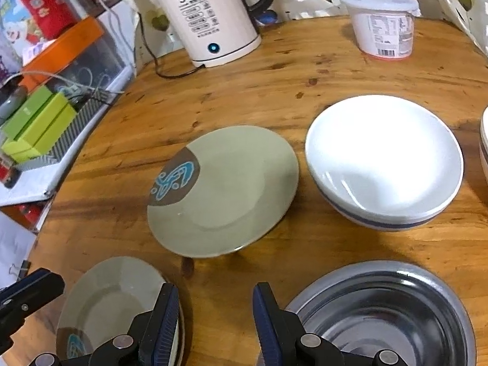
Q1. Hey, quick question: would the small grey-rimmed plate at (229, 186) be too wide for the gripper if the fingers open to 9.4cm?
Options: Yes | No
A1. Yes

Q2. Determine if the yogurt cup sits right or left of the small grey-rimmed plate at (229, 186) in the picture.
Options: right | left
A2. right

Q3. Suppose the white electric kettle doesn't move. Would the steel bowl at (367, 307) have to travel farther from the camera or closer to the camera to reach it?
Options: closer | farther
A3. farther

